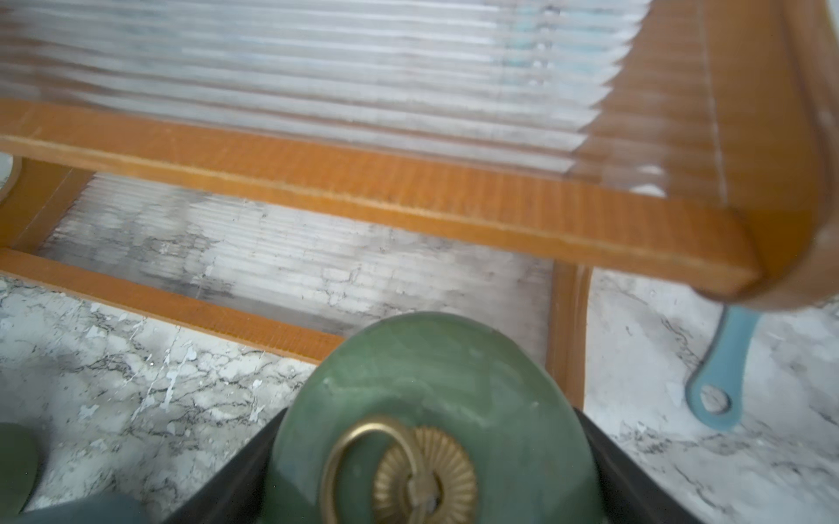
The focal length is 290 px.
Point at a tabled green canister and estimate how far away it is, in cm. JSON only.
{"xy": [450, 446], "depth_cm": 5.9}
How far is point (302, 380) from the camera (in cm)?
21.5
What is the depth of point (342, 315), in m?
0.229
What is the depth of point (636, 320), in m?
0.212
